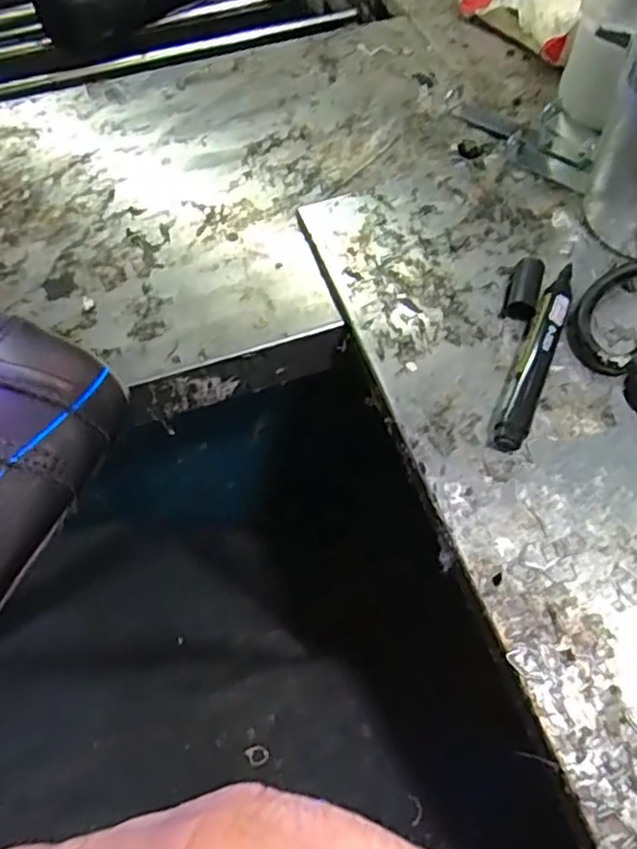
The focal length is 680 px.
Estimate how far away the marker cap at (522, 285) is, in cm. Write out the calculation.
Edges: (531, 256), (516, 320)
Physical size across the line of sight ≈ 3.8 cm
Size in the image = √((531 - 516)² + (320 - 256)²) = 66 px
Depth = focal length · physical size / size in the image = 680 · 3.8 / 66 = 39.2 cm
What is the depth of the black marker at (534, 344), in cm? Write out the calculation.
Edges: (542, 263), (495, 450)
Physical size across the line of sight ≈ 10.4 cm
Size in the image = √((542 - 495)² + (450 - 263)²) = 193 px
Depth = focal length · physical size / size in the image = 680 · 10.4 / 193 = 36.6 cm
